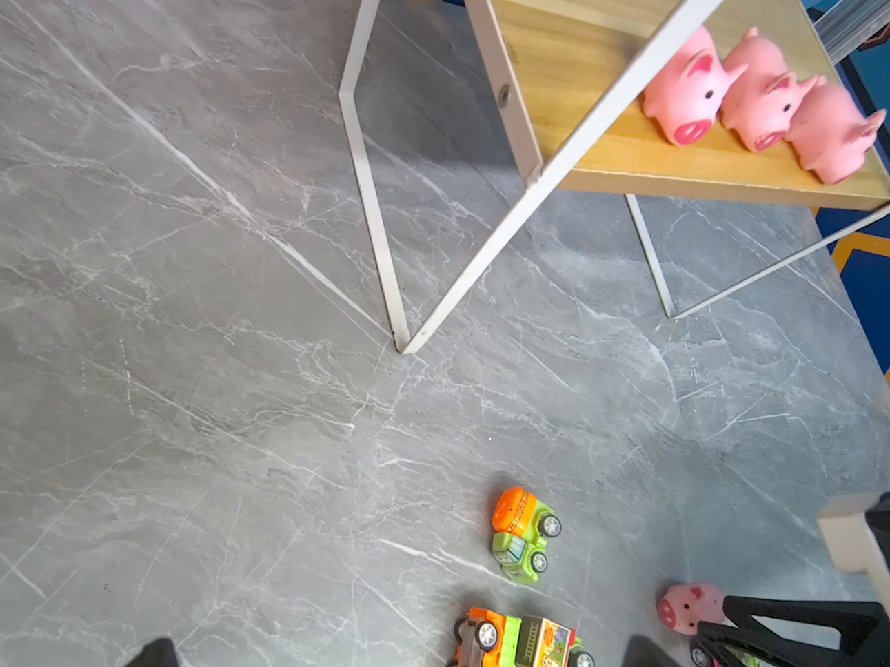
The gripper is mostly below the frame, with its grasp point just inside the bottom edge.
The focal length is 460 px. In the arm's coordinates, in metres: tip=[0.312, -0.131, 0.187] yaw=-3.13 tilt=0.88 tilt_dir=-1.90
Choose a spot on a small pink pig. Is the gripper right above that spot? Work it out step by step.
Small pink pig: pixel (830, 136)
Where the gripper would land: (283, 611)
Offset right in the image ~ 0.232 m
Offset up in the image ~ 0.214 m
Image right, in the arm's axes = (cos(yaw), sin(yaw)) = (cos(-3.13), sin(-3.13)) = (-1.000, -0.012)
Image up, in the arm's axes = (-sin(yaw), cos(yaw)) = (0.012, -1.000)
Move = offset right * image right + offset up * image up = 0.232 * (-1.000, -0.012) + 0.214 * (0.012, -1.000) = (-0.229, -0.217) m
Goal = tip + move = (0.312, -0.131) + (-0.229, -0.217) = (0.083, -0.348) m
Length of the move = sqrt((-0.229)**2 + (-0.217)**2) = 0.315 m
Lined up (within 0.02 m)? 0.315 >= 0.02, so no
